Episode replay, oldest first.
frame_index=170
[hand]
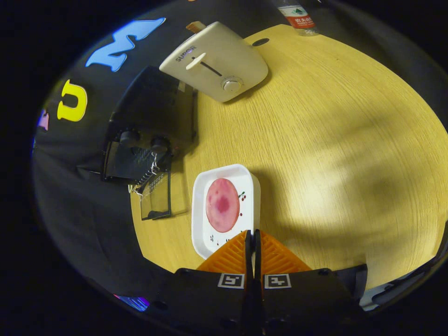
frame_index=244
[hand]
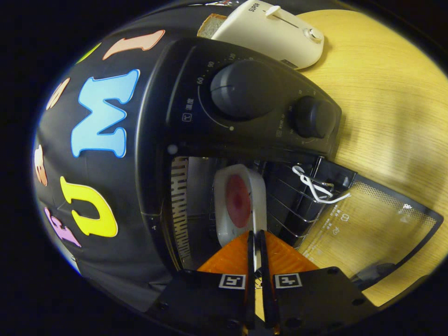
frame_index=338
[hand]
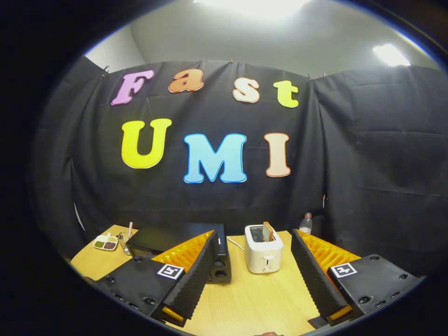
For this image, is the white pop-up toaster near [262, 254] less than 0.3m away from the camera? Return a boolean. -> false
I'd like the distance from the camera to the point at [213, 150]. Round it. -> 0.90m
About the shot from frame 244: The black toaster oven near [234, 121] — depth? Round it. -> 0.08m
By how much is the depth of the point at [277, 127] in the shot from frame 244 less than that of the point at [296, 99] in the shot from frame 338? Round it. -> 0.89m
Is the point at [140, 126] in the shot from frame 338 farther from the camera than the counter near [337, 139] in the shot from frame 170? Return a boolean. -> true
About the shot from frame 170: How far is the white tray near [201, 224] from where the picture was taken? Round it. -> 0.23m
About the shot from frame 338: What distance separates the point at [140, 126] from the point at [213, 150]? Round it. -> 0.51m
